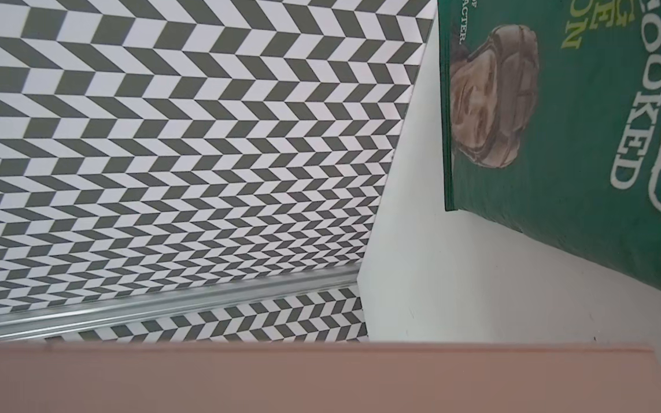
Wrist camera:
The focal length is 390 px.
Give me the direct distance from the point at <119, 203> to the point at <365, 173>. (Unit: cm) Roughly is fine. 28
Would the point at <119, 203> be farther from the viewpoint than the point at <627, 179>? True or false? True
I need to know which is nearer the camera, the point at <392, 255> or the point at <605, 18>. point at <605, 18>
